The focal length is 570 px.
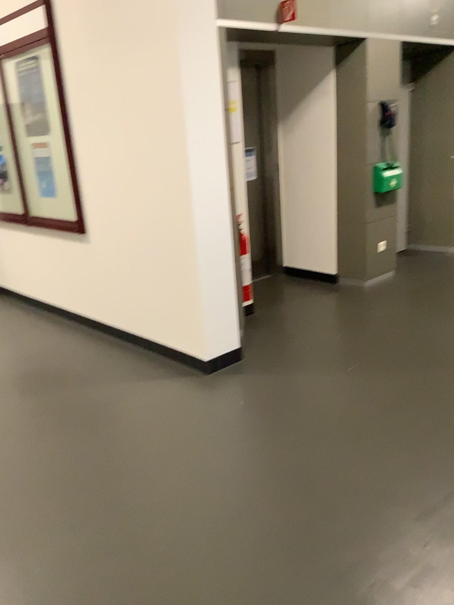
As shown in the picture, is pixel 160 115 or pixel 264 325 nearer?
pixel 160 115

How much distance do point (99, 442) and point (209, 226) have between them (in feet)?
4.59

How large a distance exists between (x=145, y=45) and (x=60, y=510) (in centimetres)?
246

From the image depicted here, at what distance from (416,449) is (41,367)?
2.55 m

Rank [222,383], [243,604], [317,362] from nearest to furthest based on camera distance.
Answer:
[243,604], [222,383], [317,362]

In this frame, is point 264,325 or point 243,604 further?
point 264,325

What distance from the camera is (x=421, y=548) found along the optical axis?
2.02 meters

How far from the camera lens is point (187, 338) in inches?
140

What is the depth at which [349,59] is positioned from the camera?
470 centimetres

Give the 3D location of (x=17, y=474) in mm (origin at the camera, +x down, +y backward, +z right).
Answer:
(813, -2682, -993)

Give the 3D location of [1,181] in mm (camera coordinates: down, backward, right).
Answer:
(-1055, -4939, -1965)

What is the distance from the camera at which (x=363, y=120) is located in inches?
192

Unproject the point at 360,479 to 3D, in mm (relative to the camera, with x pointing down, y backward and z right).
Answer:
(762, -2441, 576)

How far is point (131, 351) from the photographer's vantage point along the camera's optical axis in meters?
4.08

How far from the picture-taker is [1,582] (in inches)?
78.7

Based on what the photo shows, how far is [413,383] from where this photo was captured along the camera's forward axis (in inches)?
131

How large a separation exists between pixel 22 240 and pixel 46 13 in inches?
74.9

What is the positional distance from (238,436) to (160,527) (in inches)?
29.2

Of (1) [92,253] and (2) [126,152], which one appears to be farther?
(1) [92,253]

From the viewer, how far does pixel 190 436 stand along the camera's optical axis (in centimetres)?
289

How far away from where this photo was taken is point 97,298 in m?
4.31

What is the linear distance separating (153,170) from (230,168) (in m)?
1.07

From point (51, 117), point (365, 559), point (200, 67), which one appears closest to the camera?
point (365, 559)
